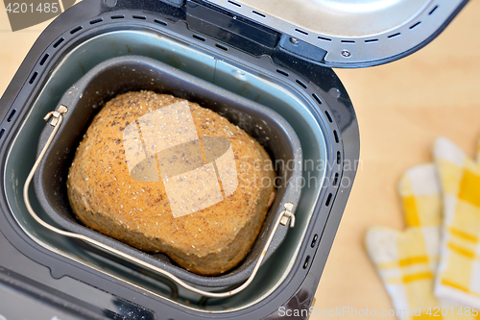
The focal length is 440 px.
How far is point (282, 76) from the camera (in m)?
0.31
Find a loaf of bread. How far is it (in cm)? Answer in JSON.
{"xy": [171, 182], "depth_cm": 30.2}
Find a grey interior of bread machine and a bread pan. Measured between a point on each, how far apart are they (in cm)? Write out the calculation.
Grey interior of bread machine: pixel (201, 70), depth ≈ 32.6 cm
Bread pan: pixel (184, 88), depth ≈ 32.4 cm
Difference across the image ≈ 1.8 cm
Depth difference = 32.6 - 32.4 = 0.2 cm
Distance = √(difference across the image² + depth difference²) = √(1.8² + 0.2²) = 1.8 cm
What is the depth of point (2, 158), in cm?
28.4
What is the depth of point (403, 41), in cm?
27.6
